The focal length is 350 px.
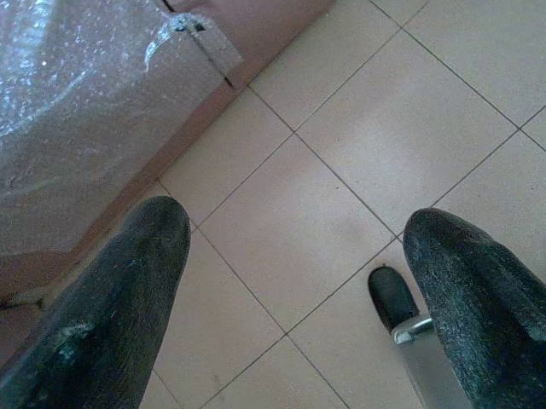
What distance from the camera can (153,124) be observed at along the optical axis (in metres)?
0.578

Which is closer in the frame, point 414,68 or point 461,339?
point 461,339

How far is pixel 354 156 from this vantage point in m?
0.681

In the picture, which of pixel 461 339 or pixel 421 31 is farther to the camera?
pixel 421 31

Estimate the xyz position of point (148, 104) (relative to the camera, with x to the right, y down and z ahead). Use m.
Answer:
(-0.190, -0.155, 0.526)

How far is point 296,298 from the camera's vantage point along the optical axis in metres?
0.702

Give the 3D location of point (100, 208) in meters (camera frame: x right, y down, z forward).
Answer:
(-0.340, 0.005, 0.678)

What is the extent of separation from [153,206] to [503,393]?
88 mm

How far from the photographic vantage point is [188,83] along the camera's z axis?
0.559 meters

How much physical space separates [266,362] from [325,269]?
0.759ft

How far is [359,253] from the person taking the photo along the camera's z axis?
67.2 cm

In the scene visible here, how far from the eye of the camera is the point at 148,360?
2.97 inches

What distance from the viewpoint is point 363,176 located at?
675 mm

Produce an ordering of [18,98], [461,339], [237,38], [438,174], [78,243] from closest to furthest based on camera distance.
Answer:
1. [461,339]
2. [18,98]
3. [237,38]
4. [438,174]
5. [78,243]

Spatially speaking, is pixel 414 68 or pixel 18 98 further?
pixel 414 68

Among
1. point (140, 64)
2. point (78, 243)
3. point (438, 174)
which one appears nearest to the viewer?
point (140, 64)

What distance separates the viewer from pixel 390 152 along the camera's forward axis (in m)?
0.664

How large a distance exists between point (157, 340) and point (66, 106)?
438 millimetres

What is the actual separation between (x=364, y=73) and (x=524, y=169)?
339mm

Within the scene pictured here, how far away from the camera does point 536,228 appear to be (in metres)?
0.601

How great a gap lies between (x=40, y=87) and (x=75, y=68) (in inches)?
1.70

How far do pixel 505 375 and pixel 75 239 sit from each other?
78.9 centimetres

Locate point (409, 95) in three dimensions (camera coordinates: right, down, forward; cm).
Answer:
(26.1, -21.2, 65.9)
